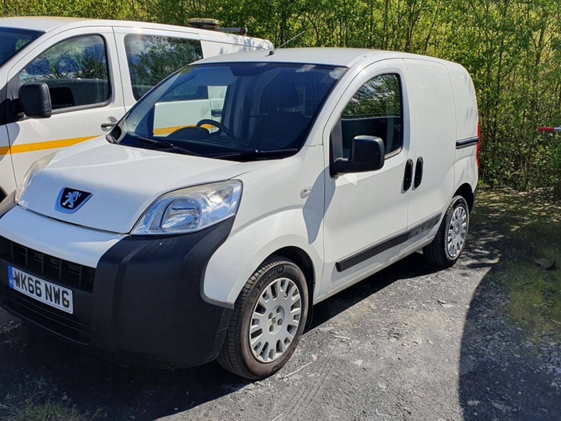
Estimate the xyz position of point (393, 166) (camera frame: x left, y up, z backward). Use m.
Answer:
(-0.76, 0.30, -3.85)

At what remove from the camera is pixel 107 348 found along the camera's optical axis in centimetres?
265

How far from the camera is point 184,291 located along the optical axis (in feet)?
8.53

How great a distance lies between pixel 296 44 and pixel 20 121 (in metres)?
4.57

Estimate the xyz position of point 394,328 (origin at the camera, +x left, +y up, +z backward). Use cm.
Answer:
(-77, -79, -381)

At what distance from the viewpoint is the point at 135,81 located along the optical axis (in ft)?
16.6

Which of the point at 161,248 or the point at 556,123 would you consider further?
the point at 556,123

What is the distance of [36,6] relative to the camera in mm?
7057

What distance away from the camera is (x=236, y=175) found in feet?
9.59

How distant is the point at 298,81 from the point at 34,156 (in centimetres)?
213

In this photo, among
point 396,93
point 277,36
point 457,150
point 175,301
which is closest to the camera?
point 175,301

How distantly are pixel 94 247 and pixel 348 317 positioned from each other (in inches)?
77.3

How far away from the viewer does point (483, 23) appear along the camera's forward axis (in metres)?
6.63

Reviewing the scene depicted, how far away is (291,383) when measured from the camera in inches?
123

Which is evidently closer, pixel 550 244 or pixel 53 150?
pixel 53 150

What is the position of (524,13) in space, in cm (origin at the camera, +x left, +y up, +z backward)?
(-272, 219, -645)

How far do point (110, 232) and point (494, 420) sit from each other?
2107 mm

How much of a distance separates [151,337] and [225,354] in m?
0.44

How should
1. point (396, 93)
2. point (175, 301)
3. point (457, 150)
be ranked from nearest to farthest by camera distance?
point (175, 301) → point (396, 93) → point (457, 150)

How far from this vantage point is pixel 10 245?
289 centimetres

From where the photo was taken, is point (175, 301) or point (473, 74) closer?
point (175, 301)

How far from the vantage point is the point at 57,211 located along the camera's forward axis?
2.84m

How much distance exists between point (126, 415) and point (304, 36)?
6125 millimetres
